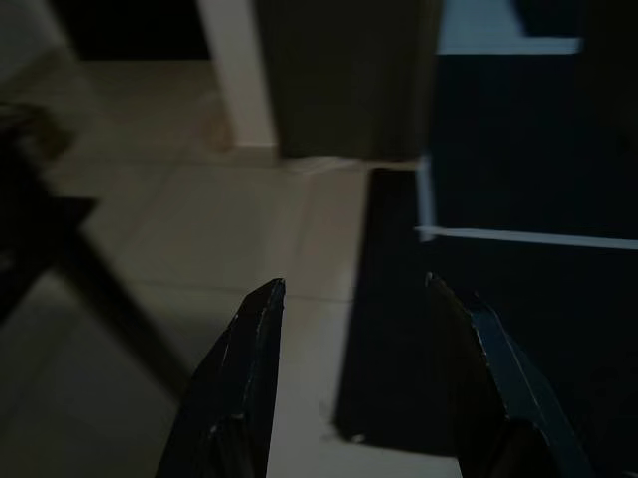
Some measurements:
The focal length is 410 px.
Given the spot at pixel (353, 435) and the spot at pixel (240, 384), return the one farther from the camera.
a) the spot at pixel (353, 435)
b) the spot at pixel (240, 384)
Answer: a
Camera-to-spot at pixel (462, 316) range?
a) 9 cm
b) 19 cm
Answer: a
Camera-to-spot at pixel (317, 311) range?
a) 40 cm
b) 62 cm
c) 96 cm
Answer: c
